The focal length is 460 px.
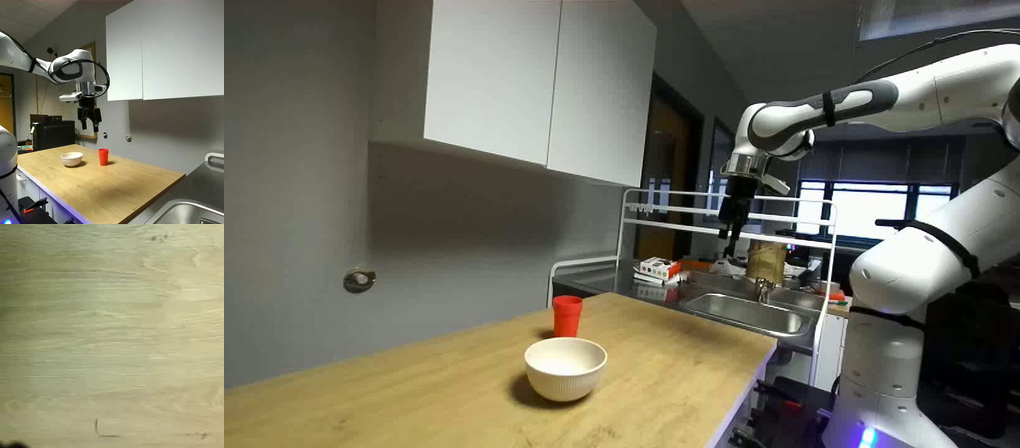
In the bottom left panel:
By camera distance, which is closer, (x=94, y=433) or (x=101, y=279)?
(x=101, y=279)

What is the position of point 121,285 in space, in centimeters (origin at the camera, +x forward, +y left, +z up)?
(47.3, -0.8, 5.1)

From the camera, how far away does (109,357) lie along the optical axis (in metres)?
0.508

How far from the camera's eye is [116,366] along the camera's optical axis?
51.6 centimetres

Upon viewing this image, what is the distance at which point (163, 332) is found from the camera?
0.510 meters

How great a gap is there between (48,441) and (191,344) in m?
0.196

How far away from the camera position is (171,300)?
1.620ft

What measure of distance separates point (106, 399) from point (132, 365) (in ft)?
0.165

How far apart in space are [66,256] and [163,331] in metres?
0.136

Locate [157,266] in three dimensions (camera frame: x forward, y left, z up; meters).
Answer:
(0.473, -0.043, 0.068)

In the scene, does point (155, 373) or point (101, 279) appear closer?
point (101, 279)

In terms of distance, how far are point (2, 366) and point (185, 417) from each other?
22.5 centimetres

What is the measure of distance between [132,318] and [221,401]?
0.157 meters

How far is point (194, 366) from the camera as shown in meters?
0.537

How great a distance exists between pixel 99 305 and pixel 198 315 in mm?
106

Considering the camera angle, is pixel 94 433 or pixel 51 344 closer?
pixel 51 344

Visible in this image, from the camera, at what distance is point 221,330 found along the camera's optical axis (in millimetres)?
524

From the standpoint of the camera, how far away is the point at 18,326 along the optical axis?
467 millimetres

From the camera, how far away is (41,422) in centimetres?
52.7

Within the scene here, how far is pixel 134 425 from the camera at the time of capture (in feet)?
1.828

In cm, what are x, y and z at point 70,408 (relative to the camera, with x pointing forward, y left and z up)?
(52.7, 4.8, -8.3)
